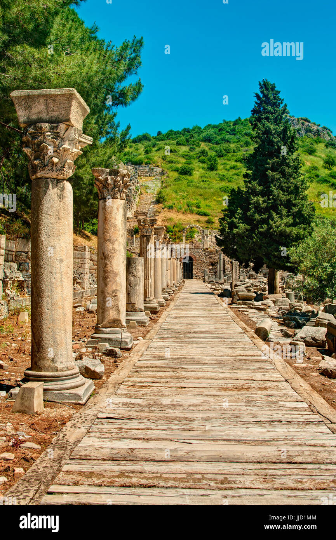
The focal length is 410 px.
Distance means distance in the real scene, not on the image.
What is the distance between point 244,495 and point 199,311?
11.6 m

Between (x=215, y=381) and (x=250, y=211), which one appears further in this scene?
(x=250, y=211)

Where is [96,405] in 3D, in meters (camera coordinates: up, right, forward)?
(-1.45, -0.77, 4.38)

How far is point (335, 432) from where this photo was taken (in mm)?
3777

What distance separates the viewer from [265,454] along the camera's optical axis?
10.8ft

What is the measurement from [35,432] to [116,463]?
1040 mm

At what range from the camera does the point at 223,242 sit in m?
24.2

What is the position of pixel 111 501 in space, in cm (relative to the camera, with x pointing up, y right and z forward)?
(-147, -36, 259)

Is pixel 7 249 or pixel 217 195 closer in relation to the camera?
pixel 7 249

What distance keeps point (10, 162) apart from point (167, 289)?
39.1 feet

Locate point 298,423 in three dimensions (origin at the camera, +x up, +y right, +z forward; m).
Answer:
(-1.50, 1.28, 3.99)

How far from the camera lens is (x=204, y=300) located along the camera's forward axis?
19.8 m

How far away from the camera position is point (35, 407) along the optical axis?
164 inches

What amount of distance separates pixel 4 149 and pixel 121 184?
6223mm

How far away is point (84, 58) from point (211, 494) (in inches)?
434

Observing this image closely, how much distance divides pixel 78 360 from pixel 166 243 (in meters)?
17.8

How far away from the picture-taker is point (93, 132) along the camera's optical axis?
14086 millimetres

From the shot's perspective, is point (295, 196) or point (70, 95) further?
point (295, 196)

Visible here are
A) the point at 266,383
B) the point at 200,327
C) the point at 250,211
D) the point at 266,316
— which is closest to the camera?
the point at 266,383

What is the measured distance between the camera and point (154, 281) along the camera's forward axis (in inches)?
575

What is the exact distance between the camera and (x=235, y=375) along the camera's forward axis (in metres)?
5.75

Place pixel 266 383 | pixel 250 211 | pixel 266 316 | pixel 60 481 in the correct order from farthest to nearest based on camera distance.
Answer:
1. pixel 250 211
2. pixel 266 316
3. pixel 266 383
4. pixel 60 481
